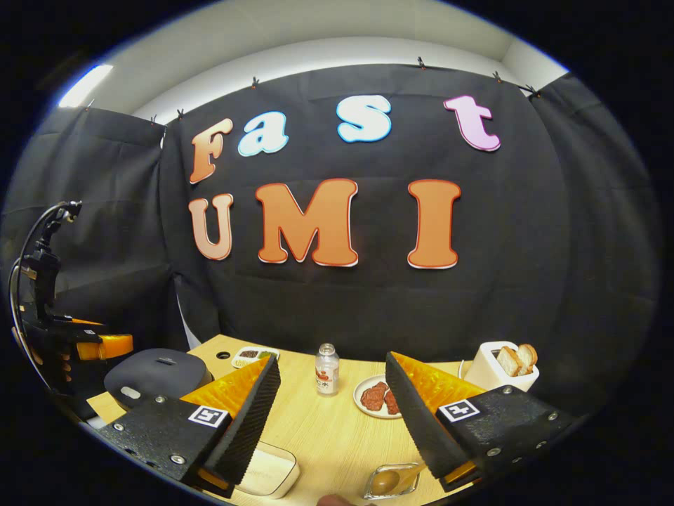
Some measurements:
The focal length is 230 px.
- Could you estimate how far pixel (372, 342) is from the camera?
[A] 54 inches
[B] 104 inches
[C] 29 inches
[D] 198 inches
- C
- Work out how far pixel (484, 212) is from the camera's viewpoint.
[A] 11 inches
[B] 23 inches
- B
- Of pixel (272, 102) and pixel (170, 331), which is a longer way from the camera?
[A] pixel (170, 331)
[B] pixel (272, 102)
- A
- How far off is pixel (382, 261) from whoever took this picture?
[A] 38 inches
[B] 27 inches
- B
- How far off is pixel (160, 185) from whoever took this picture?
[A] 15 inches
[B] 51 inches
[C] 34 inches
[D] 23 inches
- C
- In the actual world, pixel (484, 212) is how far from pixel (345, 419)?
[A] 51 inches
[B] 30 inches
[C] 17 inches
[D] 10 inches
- B
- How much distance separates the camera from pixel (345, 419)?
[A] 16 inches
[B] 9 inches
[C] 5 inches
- A
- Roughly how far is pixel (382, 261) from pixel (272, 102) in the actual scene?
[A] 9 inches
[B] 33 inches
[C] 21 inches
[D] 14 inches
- B
